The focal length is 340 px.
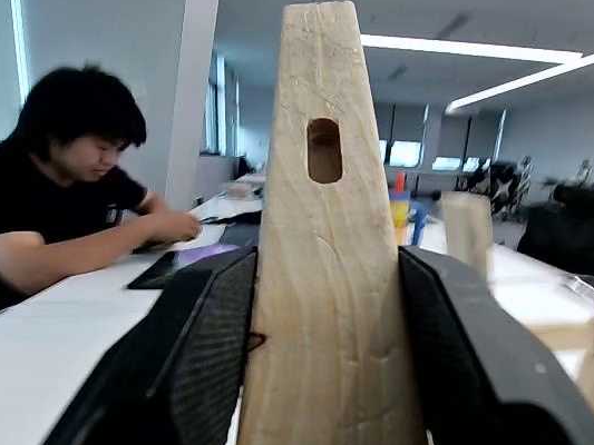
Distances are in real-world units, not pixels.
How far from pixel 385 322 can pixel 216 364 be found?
0.039m

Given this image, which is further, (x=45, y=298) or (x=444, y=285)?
(x=45, y=298)

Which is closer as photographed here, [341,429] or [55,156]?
[341,429]

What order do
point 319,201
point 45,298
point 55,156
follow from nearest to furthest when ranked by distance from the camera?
point 319,201
point 45,298
point 55,156

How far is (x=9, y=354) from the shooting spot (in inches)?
17.42

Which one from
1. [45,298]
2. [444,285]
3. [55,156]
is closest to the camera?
[444,285]

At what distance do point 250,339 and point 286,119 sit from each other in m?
0.069

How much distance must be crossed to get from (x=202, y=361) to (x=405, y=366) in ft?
0.142

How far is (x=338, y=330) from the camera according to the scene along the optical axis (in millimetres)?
79

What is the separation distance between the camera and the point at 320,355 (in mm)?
77

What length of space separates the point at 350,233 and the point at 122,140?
0.855 m

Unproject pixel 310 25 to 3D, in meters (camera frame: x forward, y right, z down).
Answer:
(0.133, 0.005, -0.076)

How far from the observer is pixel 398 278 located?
0.274 ft

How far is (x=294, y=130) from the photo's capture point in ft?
0.358

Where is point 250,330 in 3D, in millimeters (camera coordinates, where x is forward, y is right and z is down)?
(82, -11, 26)

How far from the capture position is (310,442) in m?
0.069

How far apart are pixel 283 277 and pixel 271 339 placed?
1.6cm

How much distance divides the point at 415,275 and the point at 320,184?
0.039 meters

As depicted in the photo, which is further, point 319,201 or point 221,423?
point 319,201

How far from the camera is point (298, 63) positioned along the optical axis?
122 mm

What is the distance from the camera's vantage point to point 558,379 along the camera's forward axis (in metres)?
0.047

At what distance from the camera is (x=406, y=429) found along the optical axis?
0.218 feet

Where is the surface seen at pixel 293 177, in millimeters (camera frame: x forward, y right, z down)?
(102, -1, -13)
